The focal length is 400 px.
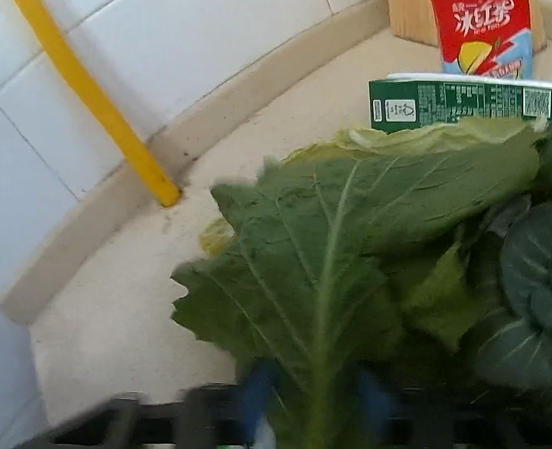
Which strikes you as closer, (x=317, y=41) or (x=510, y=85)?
(x=510, y=85)

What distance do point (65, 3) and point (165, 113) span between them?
141 mm

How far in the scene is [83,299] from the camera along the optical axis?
300mm

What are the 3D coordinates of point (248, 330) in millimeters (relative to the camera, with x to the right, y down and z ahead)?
(-10, 37, 135)

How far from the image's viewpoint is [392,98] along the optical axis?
22.3 cm

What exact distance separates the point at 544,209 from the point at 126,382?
0.790 feet

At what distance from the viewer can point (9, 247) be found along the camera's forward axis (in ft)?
0.969

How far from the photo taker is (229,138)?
36.4cm

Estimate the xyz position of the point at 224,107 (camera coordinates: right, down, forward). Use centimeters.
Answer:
(-5.0, -11.0, 36.1)

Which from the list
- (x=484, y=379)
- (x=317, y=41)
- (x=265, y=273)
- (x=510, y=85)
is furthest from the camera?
(x=317, y=41)

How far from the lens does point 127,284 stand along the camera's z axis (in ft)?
0.934

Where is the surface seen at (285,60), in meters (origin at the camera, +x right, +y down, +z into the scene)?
(0.006, -0.165, 0.376)

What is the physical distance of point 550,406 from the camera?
83 millimetres

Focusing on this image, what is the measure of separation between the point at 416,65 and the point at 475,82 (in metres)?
0.160

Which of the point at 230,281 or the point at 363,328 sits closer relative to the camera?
the point at 363,328

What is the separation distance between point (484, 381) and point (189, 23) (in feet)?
1.131

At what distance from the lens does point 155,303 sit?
0.259 m

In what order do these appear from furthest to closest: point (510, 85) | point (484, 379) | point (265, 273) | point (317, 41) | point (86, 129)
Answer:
point (317, 41) > point (86, 129) > point (510, 85) > point (265, 273) > point (484, 379)

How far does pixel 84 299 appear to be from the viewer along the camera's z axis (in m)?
0.299

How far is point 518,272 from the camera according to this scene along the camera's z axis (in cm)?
10.6

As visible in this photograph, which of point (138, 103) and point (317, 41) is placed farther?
point (317, 41)

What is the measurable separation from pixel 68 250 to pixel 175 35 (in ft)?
0.683

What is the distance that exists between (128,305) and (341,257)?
0.199 meters
